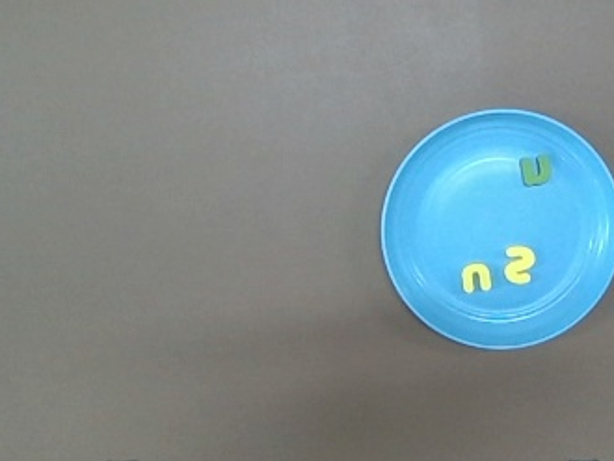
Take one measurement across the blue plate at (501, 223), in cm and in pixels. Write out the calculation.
True size ≈ 19.6 cm
Edges: (502, 110), (502, 348)
Size in pixels = 348 - 110 = 238 px
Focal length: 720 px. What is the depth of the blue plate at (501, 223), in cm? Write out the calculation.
Distance from the camera = focal length · true size / size in pixels = 720 · 19.6 / 238 = 59.3 cm
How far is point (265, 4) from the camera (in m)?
0.59
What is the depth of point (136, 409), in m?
0.62
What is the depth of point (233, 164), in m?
0.60
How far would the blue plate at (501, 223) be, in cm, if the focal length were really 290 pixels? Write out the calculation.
Distance from the camera = focal length · true size / size in pixels = 290 · 19.6 / 238 = 23.9 cm
